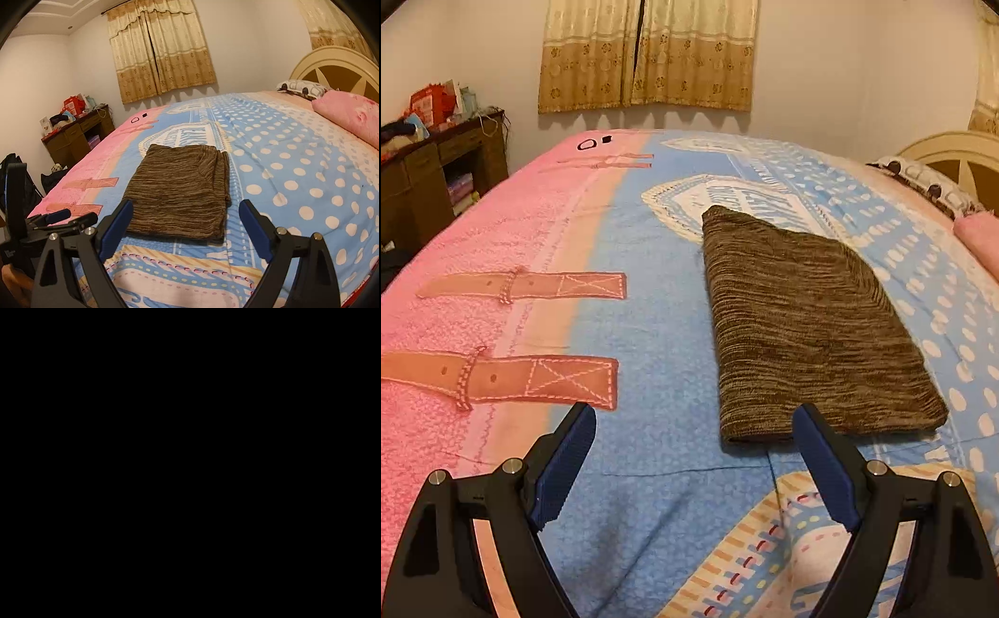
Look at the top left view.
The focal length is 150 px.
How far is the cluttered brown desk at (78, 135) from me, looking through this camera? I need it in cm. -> The camera is 143.7 cm from the cluttered brown desk at (78, 135).
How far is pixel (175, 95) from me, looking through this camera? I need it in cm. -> The camera is 207.3 cm from pixel (175, 95).
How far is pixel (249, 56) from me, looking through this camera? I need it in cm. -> The camera is 158.6 cm from pixel (249, 56).
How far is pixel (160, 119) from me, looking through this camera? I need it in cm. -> The camera is 86.5 cm from pixel (160, 119).
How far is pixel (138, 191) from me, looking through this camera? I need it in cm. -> The camera is 27.8 cm from pixel (138, 191).
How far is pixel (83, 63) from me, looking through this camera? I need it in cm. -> The camera is 165.5 cm from pixel (83, 63).
